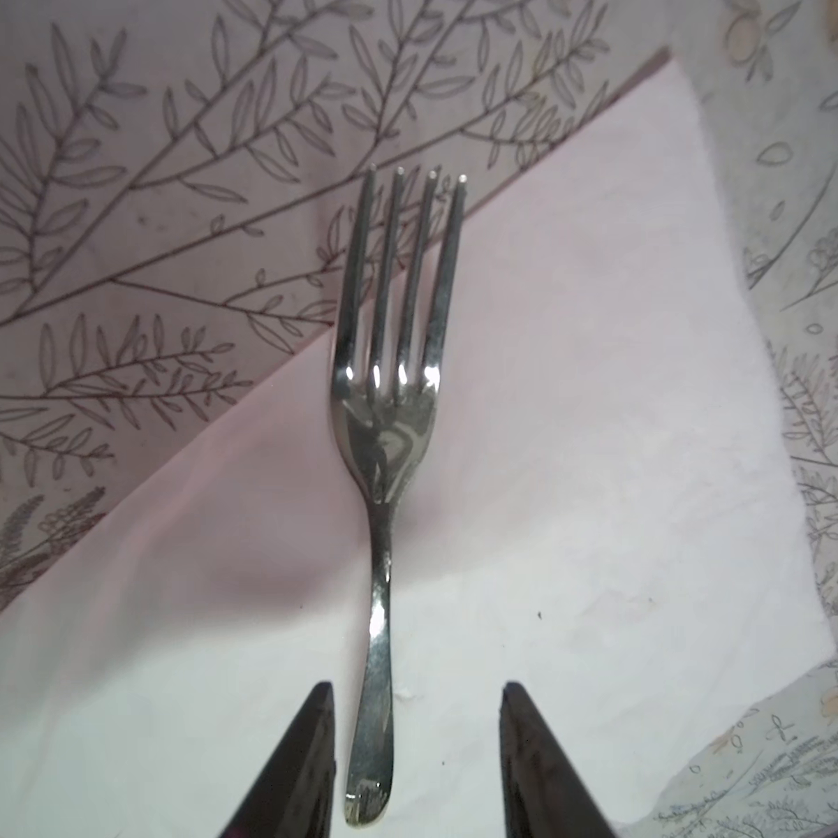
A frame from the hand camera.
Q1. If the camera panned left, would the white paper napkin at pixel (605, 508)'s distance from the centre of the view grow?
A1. Yes

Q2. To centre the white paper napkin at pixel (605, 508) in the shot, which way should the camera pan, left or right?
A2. Right

